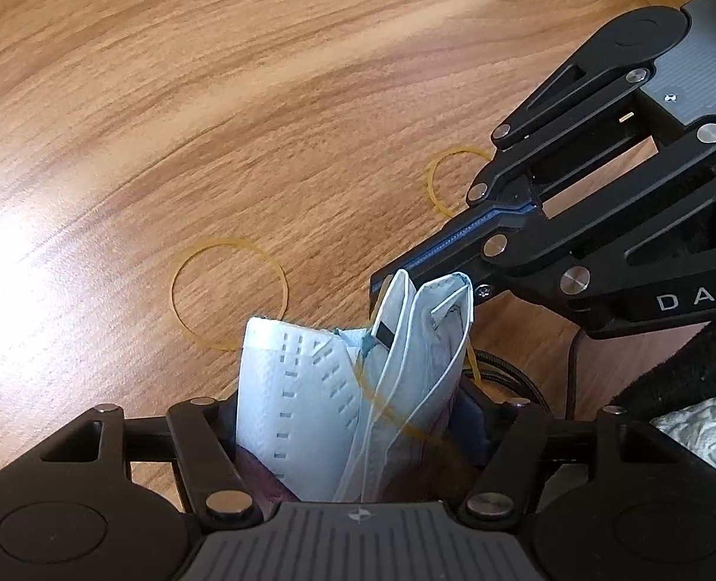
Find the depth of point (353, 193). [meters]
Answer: 0.21 m
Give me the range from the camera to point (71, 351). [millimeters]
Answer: 153 mm
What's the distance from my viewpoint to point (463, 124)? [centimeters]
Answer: 24 cm
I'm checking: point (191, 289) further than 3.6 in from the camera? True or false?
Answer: true
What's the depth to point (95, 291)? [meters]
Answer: 0.16 m
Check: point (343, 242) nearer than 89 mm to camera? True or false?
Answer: false
